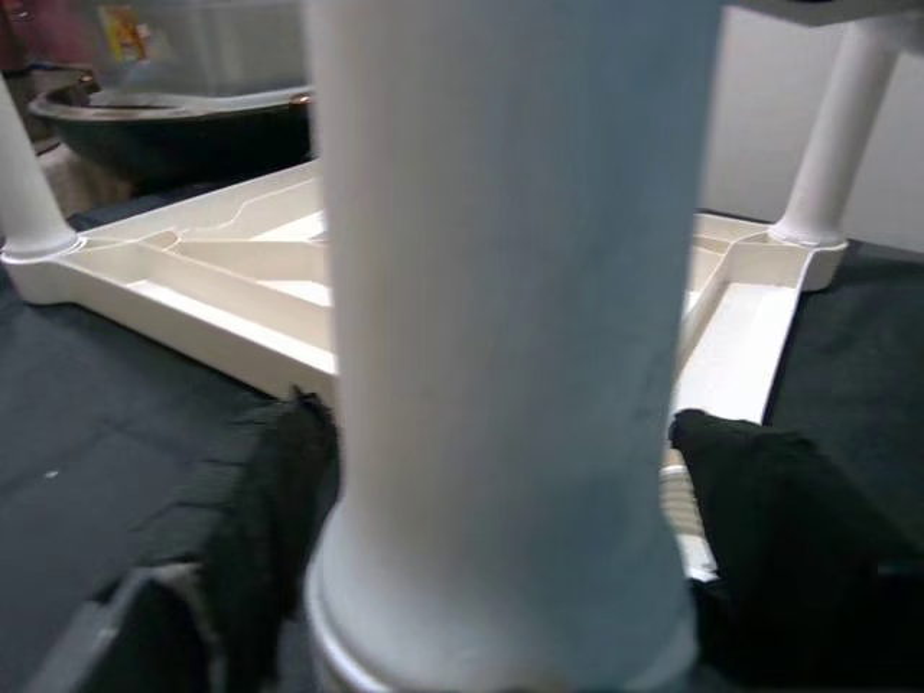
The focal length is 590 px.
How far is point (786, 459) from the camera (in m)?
0.079
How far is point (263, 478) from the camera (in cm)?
7.7
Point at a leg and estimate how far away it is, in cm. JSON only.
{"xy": [506, 332], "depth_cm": 5.6}
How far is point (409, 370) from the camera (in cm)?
6.1
